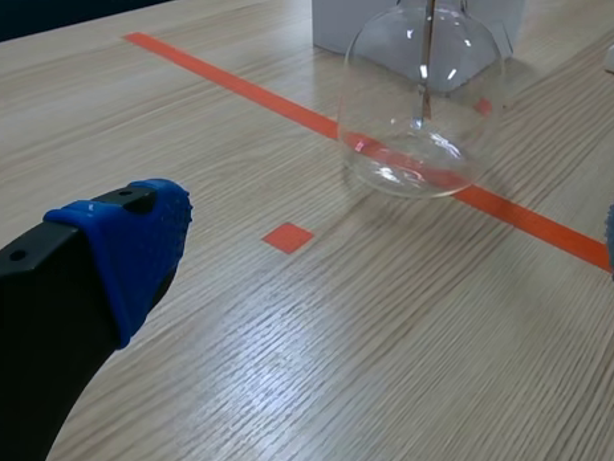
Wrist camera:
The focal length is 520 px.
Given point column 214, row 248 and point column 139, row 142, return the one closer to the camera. point column 214, row 248
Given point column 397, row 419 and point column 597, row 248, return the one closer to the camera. point column 397, row 419
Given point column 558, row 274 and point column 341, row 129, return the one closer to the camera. point column 558, row 274
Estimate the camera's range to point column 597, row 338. 221 mm
